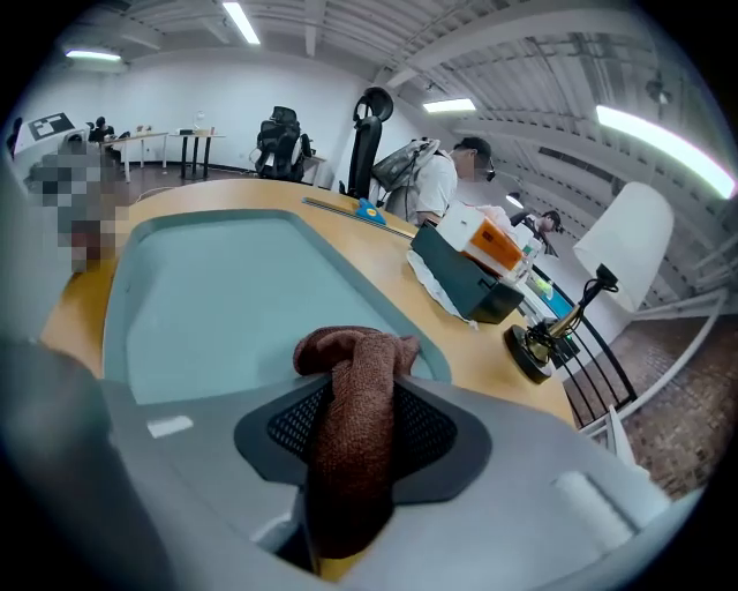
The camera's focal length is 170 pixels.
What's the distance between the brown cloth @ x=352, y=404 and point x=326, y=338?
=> about 5.4 cm
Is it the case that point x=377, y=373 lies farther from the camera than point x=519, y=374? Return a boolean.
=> false
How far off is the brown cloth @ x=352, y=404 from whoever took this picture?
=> about 7.2 cm
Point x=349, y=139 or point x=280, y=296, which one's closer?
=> point x=280, y=296
